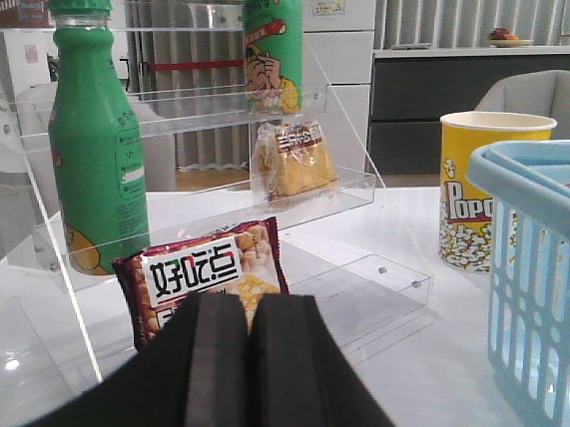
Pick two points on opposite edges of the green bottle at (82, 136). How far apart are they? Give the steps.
Physical size ≈ 6.3 cm
Edge pixels: (50, 141), (139, 128)
Size in the image = √((139 − 50)² + (141 − 128)²) = 90 px
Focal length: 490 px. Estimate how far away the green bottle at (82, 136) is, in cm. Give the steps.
Distance from the camera = focal length × physical size / size in the image = 490 × 6.3 / 90 = 34.3 cm
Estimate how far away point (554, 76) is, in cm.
164.7
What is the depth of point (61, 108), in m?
0.349
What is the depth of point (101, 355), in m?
0.455
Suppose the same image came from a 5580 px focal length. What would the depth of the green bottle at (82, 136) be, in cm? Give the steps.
Distance from the camera = focal length × physical size / size in the image = 5580 × 6.3 / 90 = 390.6 cm
